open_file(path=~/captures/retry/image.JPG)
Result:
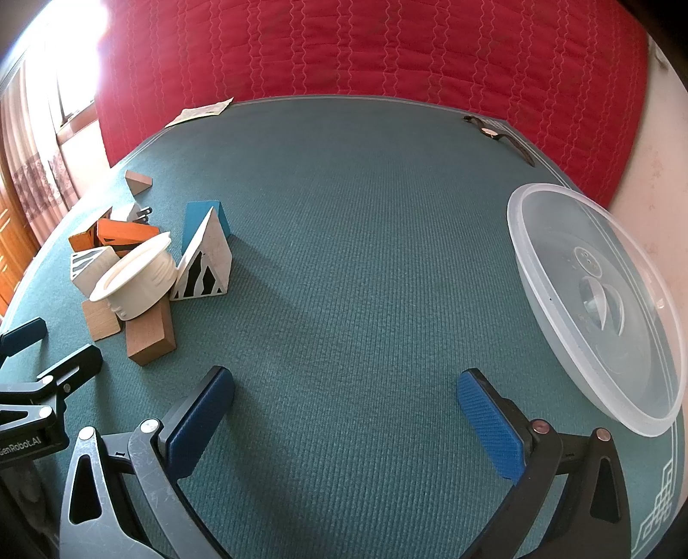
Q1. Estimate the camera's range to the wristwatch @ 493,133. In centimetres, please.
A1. 29.6 cm

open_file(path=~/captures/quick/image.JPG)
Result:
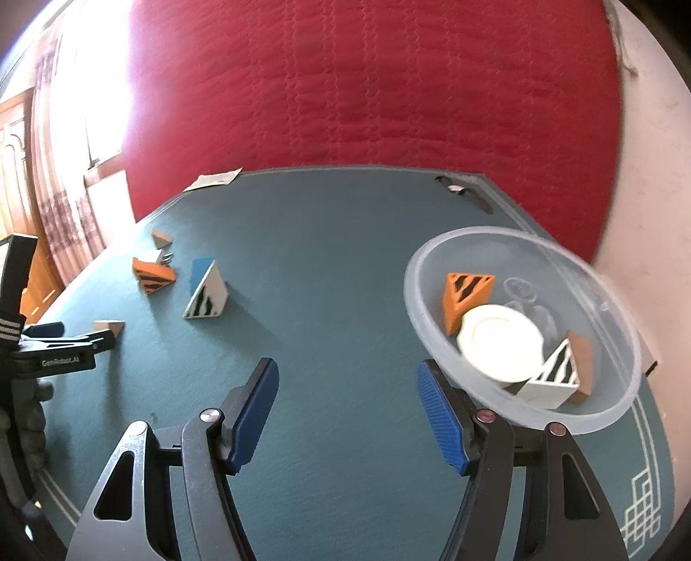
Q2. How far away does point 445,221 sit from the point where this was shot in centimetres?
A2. 33.6 cm

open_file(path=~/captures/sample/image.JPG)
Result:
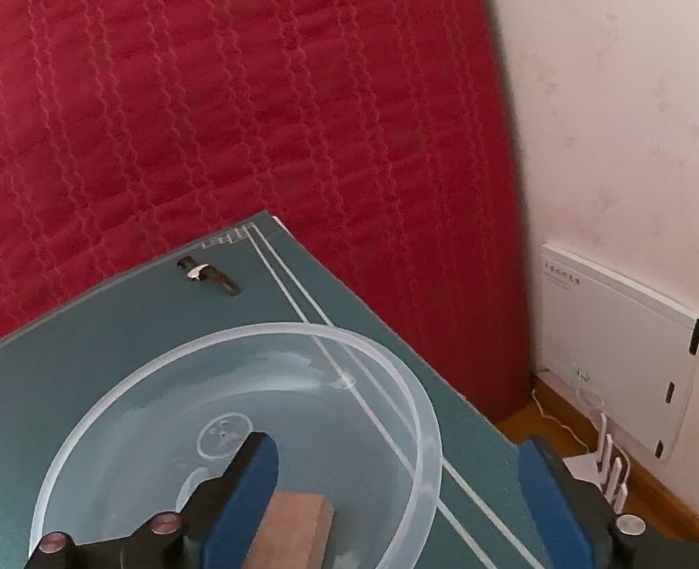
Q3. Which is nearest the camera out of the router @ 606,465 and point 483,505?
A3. point 483,505

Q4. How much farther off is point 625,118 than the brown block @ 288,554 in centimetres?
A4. 34.3 cm

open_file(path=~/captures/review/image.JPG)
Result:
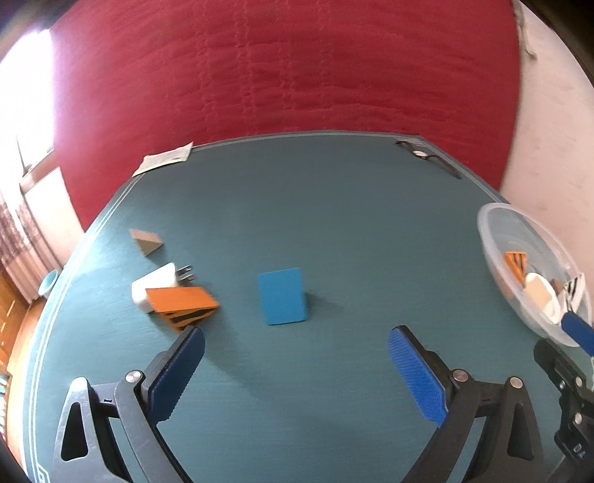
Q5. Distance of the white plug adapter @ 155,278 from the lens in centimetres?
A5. 16.2 cm

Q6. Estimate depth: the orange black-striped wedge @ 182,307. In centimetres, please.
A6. 14.0 cm

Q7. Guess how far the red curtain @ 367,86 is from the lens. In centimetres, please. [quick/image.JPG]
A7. 47.7 cm

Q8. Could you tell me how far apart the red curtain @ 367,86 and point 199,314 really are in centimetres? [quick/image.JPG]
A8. 59.2 cm

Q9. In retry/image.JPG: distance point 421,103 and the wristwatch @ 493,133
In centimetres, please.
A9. 15.3 cm

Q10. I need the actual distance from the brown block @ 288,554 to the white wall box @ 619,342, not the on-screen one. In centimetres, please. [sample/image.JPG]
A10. 72.4 cm

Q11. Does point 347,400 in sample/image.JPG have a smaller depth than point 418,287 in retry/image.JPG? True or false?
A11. false

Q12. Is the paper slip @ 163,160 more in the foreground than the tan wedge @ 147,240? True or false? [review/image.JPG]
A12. false

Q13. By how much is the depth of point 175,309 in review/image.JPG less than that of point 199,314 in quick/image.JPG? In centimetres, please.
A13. 7.2 cm

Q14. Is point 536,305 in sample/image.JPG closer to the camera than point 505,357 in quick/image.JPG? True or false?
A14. false

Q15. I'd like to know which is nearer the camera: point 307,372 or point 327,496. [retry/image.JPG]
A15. point 327,496

